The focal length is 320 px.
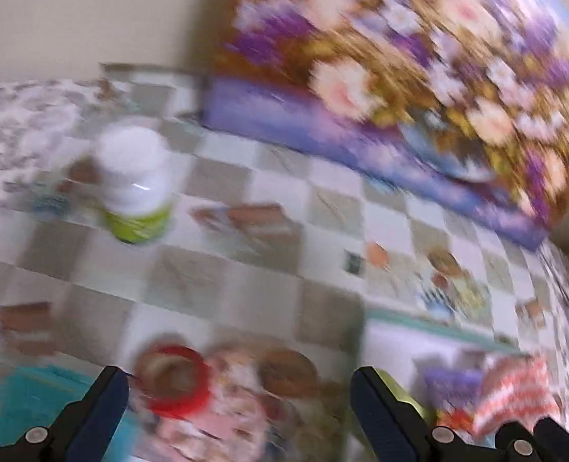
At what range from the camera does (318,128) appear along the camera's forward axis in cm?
37.9

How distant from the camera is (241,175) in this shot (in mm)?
350

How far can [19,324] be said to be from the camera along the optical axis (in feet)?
0.633

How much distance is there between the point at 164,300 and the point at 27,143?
30.9cm

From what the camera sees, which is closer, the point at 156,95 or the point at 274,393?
the point at 274,393

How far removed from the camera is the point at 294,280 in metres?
0.290

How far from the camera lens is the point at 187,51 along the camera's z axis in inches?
16.26

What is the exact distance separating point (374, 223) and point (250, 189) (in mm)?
146

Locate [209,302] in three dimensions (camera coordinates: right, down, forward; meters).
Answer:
(-0.063, 0.060, 0.256)

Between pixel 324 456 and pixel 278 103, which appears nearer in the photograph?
pixel 324 456

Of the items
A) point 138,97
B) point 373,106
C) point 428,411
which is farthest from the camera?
point 138,97

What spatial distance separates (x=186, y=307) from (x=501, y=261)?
44.5 cm

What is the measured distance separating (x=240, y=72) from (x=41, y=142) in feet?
0.889

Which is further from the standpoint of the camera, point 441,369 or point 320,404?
point 441,369

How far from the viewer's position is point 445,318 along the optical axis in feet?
1.028

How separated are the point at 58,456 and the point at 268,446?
7.60 inches

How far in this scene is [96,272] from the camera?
9.54 inches

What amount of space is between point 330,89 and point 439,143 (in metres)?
0.156

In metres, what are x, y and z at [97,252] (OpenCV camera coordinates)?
(-0.170, 0.015, 0.254)

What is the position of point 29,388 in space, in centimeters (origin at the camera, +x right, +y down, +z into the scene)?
(-13.1, 7.7, 10.8)

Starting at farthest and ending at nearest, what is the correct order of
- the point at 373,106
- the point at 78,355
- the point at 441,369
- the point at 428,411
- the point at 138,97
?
the point at 138,97 > the point at 373,106 > the point at 441,369 > the point at 428,411 > the point at 78,355

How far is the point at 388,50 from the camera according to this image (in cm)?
31.3

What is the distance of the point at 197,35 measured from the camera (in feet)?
1.291
